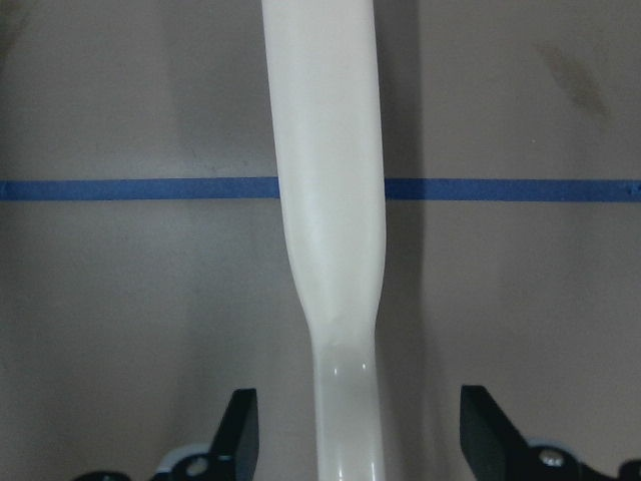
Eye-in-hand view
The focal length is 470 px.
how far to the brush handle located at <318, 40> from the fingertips 12.8 centimetres
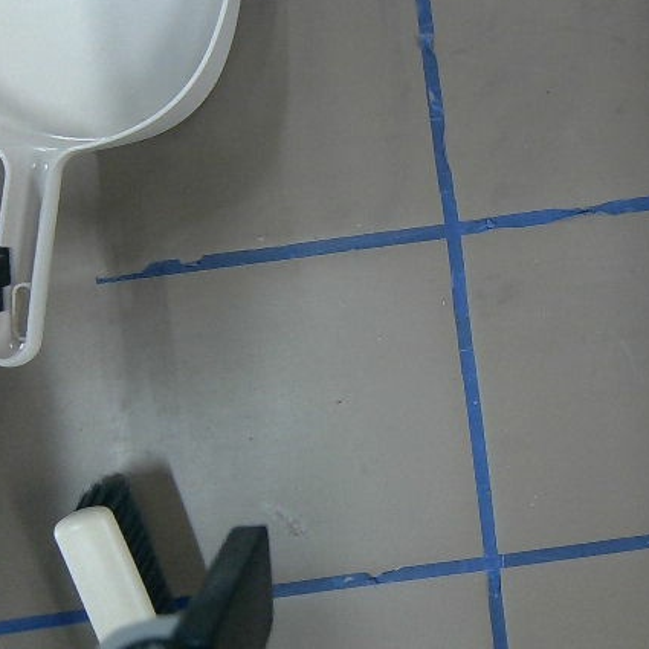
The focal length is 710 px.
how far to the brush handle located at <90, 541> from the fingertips 38.4 centimetres
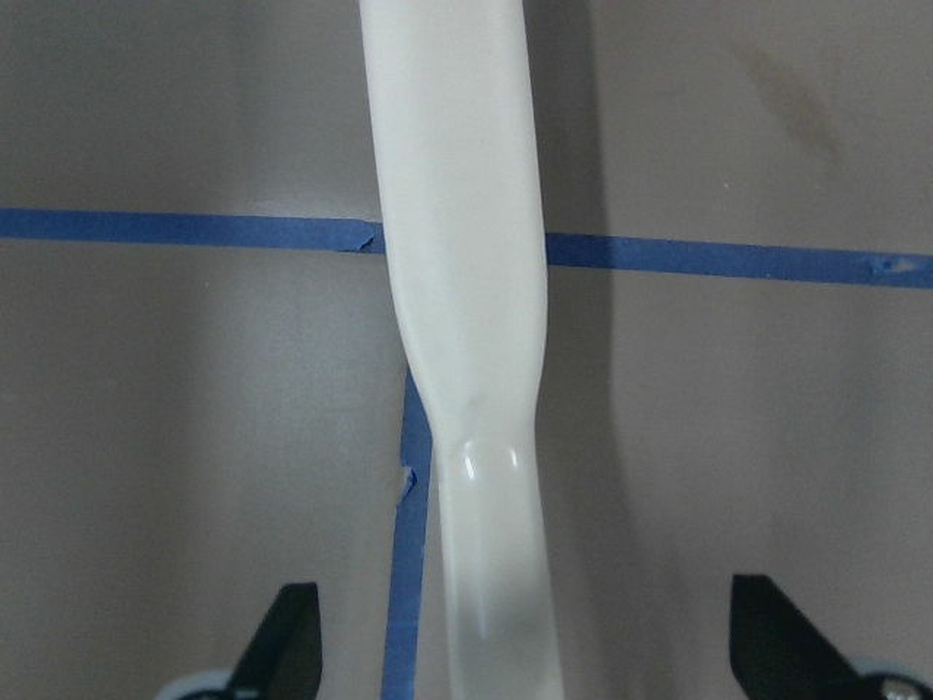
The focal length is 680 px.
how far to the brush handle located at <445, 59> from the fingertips 12.7 centimetres
